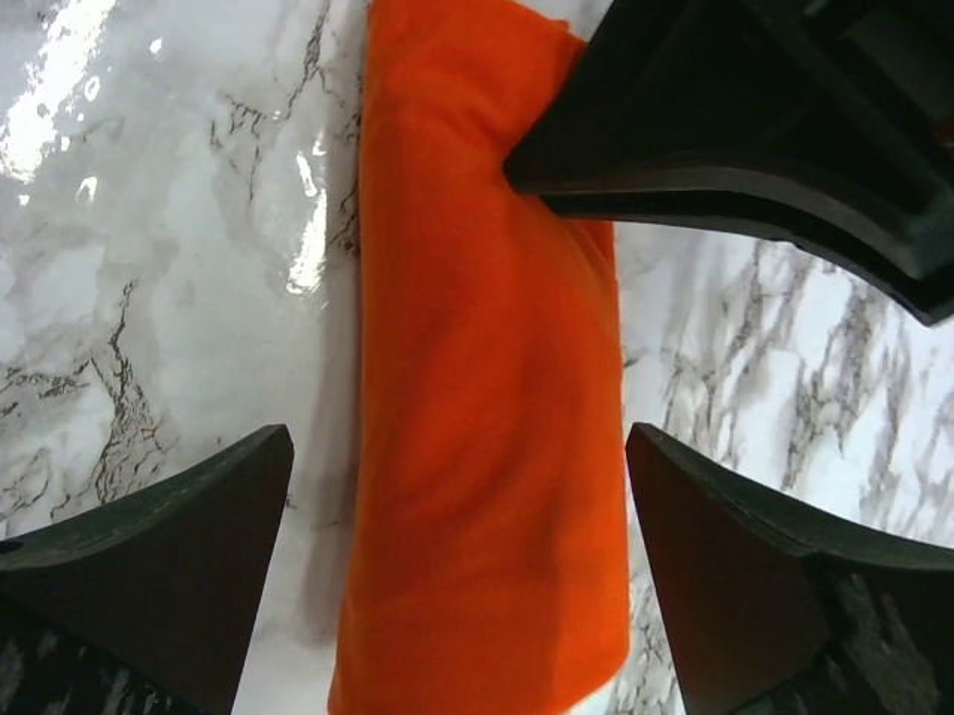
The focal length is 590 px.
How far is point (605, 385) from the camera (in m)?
0.19
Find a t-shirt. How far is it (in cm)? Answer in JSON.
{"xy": [477, 298], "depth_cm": 16.7}
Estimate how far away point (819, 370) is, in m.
0.32
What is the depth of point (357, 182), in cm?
19.1
